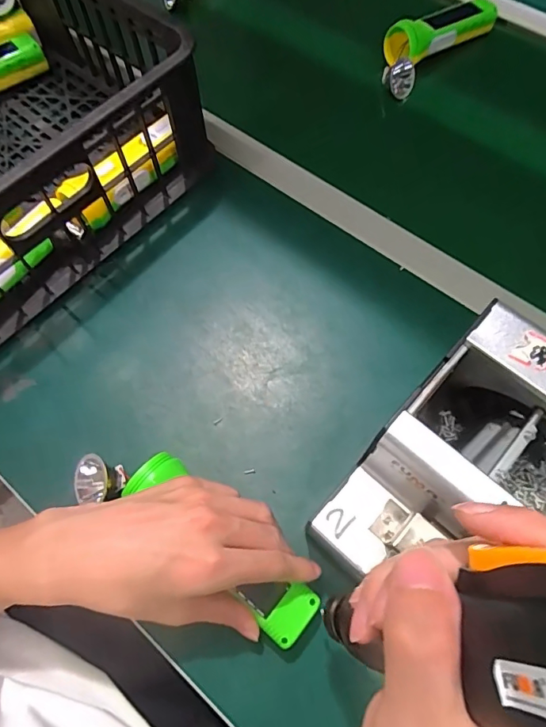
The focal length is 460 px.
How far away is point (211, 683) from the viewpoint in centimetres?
33.6

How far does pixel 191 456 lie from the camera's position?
40.0cm

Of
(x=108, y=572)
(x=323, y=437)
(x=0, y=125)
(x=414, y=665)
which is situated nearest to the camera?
(x=414, y=665)

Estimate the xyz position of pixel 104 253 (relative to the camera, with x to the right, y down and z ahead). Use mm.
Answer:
(-175, -113, 479)

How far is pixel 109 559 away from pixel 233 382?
0.627 feet

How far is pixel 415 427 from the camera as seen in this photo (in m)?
0.26

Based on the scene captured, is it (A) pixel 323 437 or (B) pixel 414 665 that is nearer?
(B) pixel 414 665

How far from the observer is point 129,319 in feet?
1.49

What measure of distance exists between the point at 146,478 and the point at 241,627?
0.12 meters

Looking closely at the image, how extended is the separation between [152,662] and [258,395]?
9.79 inches

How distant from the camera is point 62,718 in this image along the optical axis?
1.095 ft

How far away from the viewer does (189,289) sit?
47.2 centimetres

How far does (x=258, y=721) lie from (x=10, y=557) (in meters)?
0.21

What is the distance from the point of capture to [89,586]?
0.907 ft

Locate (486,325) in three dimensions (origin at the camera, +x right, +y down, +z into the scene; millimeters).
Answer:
(131, -24, 281)

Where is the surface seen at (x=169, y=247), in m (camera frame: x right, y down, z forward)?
(-0.109, -0.123, 0.491)

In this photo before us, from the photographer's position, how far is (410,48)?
58.1cm

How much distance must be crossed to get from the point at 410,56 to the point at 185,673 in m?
0.70

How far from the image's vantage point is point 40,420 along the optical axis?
1.386 feet

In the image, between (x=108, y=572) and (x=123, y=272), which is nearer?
(x=108, y=572)

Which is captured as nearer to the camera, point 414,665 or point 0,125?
point 414,665

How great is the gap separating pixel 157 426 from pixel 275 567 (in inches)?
6.96

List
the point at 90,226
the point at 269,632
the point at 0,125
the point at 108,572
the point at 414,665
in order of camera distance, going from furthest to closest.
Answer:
the point at 0,125, the point at 90,226, the point at 269,632, the point at 108,572, the point at 414,665
